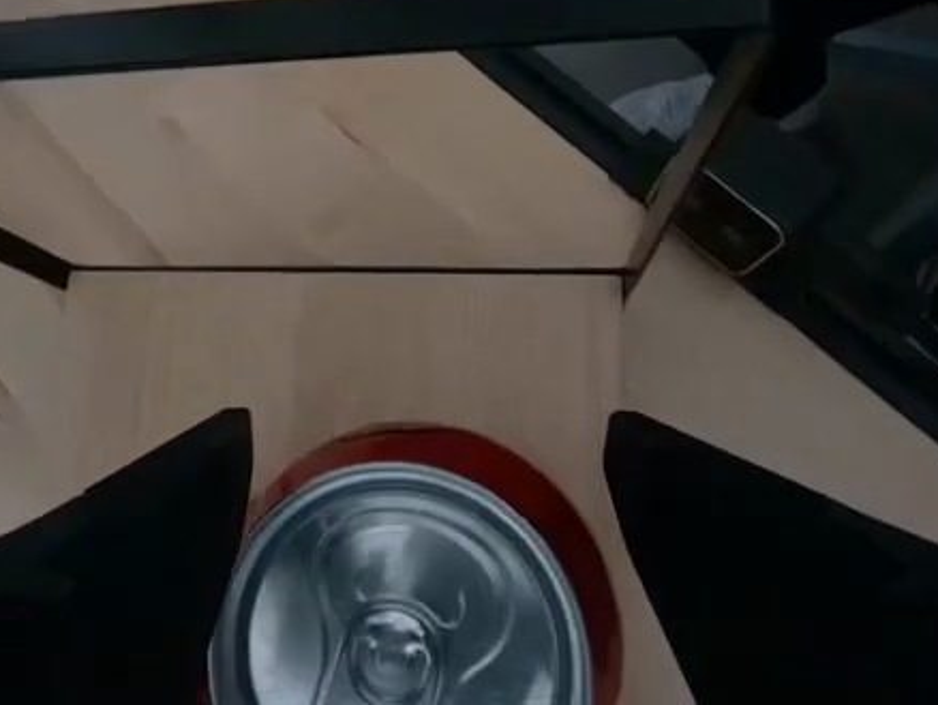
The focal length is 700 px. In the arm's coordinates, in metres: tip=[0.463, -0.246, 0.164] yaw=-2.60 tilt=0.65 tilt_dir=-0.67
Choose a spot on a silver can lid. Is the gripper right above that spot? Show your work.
Silver can lid: pixel (403, 605)
Going straight down, the gripper lands at: (436, 447)
Gap right in the image ≈ -0.003 m
Gap up in the image ≈ -0.023 m
Image right, in the arm's axes = (cos(yaw), sin(yaw)) = (cos(-2.60), sin(-2.60)) = (-0.857, -0.516)
Image up, in the arm's axes = (-sin(yaw), cos(yaw)) = (0.516, -0.857)
Move = gap right × image right + gap up × image up = -0.003 × (-0.857, -0.516) + (-0.023) × (0.516, -0.857) = (-0.009, 0.021) m
Goal = tip + move = (0.463, -0.246) + (-0.009, 0.021) = (0.454, -0.225) m
Distance to move = √((-0.009)² + 0.021²) = 0.023 m
Lined up (within 0.02 m)? 0.023 ≥ 0.02, so no
